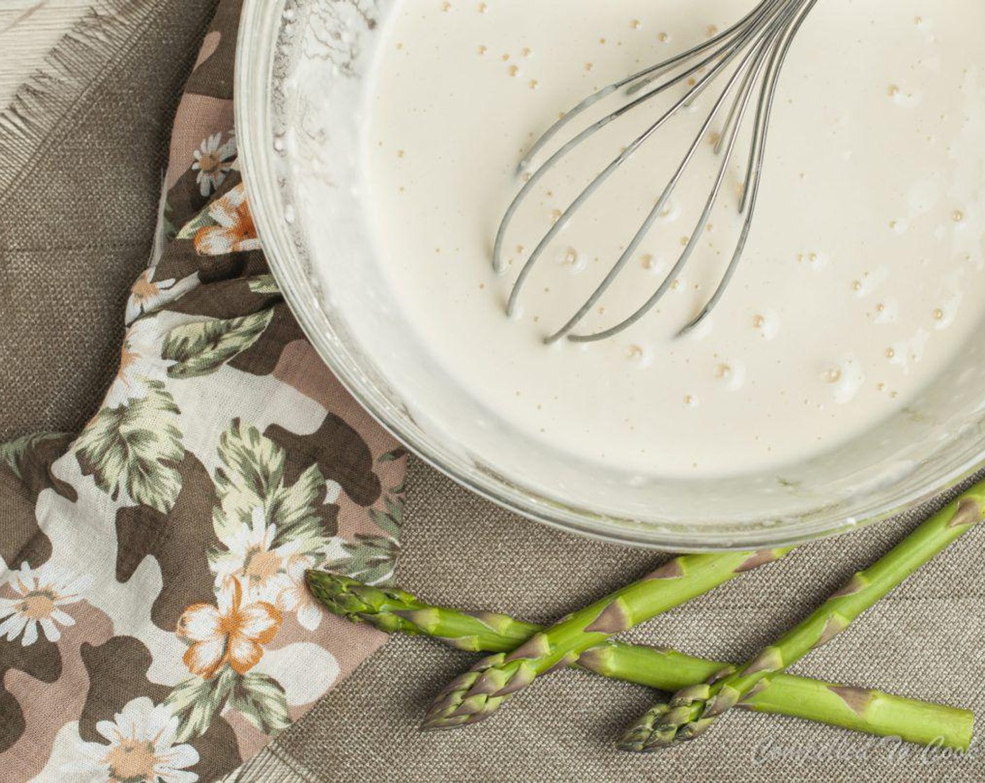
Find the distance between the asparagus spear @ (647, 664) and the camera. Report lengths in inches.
From the lens, the asparagus spear @ (647, 664) is about 14.8 inches away.
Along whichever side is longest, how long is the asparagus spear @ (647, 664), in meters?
The physical length of the asparagus spear @ (647, 664) comes to roughly 0.178 meters.
